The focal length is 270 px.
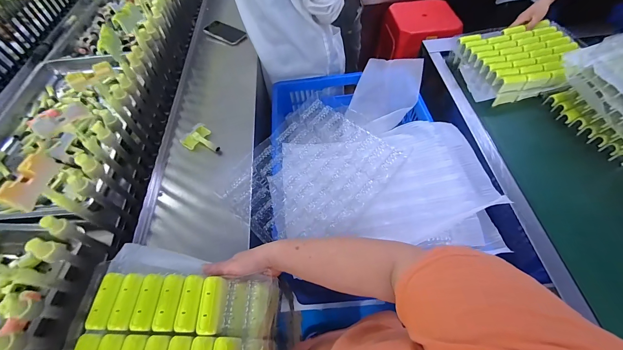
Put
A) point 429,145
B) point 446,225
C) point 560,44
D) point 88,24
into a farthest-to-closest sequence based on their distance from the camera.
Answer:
point 88,24
point 560,44
point 429,145
point 446,225

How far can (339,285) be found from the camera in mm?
390

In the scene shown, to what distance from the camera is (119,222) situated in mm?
586

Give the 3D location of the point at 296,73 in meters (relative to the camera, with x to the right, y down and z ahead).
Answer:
(-0.050, -0.338, 0.900)

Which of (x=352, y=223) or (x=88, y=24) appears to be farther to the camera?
(x=88, y=24)

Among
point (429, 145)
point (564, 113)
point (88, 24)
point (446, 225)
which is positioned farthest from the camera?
point (88, 24)

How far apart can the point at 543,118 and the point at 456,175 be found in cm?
47.3

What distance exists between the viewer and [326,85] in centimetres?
94.2

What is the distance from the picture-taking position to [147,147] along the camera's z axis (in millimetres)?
694

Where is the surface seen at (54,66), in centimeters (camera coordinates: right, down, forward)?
(-86.1, -36.4, 90.8)

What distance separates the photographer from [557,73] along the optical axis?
0.786 meters

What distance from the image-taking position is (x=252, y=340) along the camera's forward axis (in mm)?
394

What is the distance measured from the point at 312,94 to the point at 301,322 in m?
0.994

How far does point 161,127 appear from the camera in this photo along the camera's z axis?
75.0 cm

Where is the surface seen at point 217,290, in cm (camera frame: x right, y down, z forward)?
(-14.1, 17.4, 40.5)

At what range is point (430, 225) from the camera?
543mm

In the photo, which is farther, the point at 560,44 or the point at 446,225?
the point at 560,44

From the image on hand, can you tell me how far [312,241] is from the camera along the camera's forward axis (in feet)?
1.346

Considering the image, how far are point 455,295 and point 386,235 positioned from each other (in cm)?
30.0

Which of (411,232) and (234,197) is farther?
(234,197)

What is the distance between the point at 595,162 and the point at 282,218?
2.787 feet

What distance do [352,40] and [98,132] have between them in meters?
1.106

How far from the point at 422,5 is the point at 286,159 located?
128.1 centimetres
